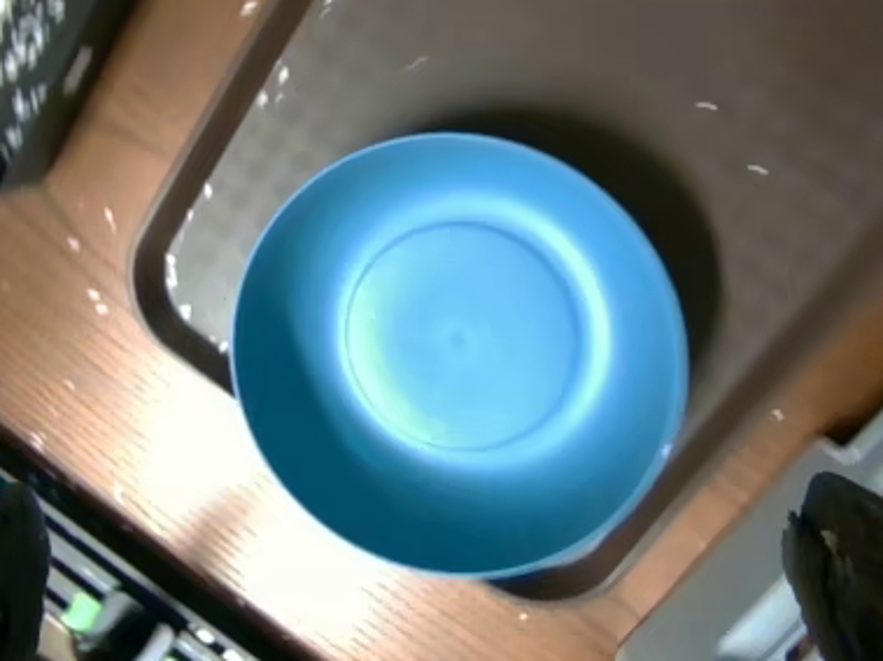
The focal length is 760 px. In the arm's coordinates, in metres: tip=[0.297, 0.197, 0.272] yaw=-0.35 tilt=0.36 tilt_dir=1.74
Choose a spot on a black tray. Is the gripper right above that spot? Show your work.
Black tray: at (756, 29)
Spot straight below the gripper: (513, 275)
Gap right in the image ≈ 0.104 m
Gap up in the image ≈ 0.115 m
Image right, in the arm's axes = (cos(yaw), sin(yaw)) = (cos(-0.35), sin(-0.35)) = (0.939, -0.343)
Image up, in the arm's axes = (-sin(yaw), cos(yaw)) = (0.343, 0.939)
Move = gap right × image right + gap up × image up = 0.104 × (0.939, -0.343) + 0.115 × (0.343, 0.939) = (0.137, 0.072) m
Target = tip + move = (0.297, 0.197) + (0.137, 0.072) = (0.434, 0.269) m
Distance to move = √(0.137² + 0.072²) = 0.155 m
Lined up (within 0.02 m)? 0.155 ≥ 0.02, so no
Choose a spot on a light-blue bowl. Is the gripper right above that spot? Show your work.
Light-blue bowl: at (462, 340)
Spot straight below the gripper: (513, 275)
Gap right in the image ≈ -0.025 m
Gap up in the image ≈ -0.034 m
Image right, in the arm's axes = (cos(yaw), sin(yaw)) = (cos(-0.35), sin(-0.35)) = (0.939, -0.343)
Image up, in the arm's axes = (-sin(yaw), cos(yaw)) = (0.343, 0.939)
Move = gap right × image right + gap up × image up = -0.025 × (0.939, -0.343) + (-0.034) × (0.343, 0.939) = (-0.035, -0.023) m
Target = tip + move = (0.297, 0.197) + (-0.035, -0.023) = (0.262, 0.174) m
Distance to move = √((-0.035)² + (-0.023)²) = 0.042 m
Lined up (within 0.02 m)? 0.042 ≥ 0.02, so no
